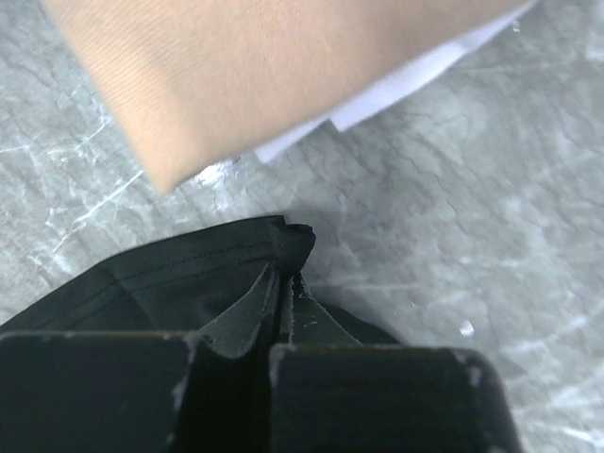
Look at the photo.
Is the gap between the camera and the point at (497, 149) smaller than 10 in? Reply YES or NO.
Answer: YES
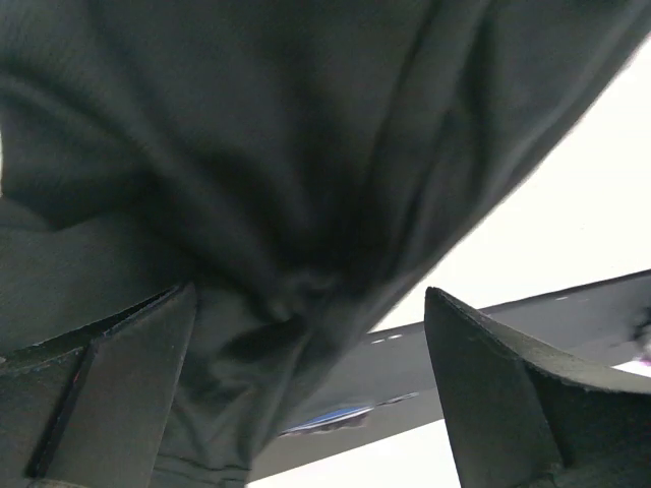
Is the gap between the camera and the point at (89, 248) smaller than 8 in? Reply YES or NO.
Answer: YES
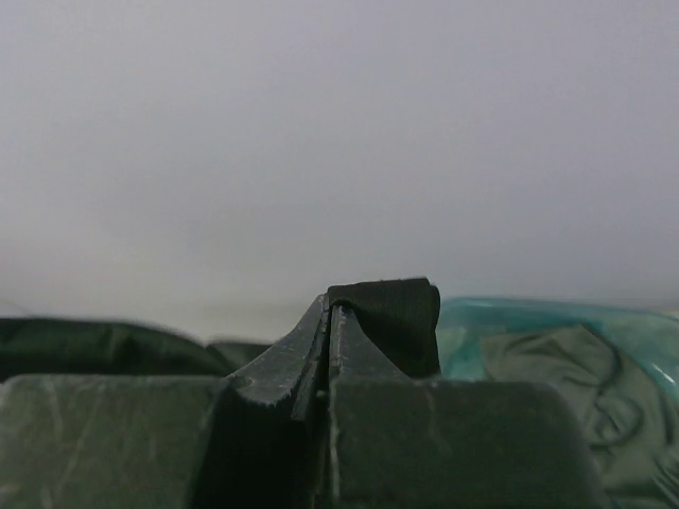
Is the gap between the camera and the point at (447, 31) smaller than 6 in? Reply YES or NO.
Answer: NO
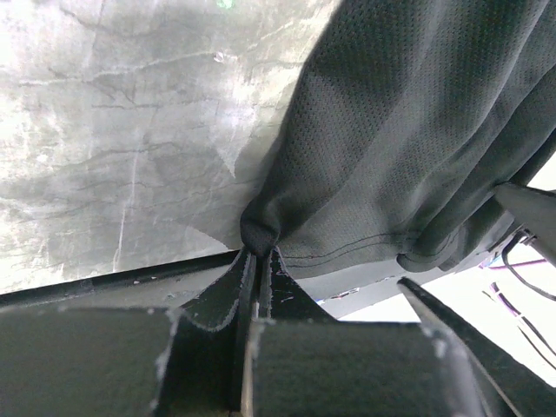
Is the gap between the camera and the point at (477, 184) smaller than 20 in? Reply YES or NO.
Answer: YES
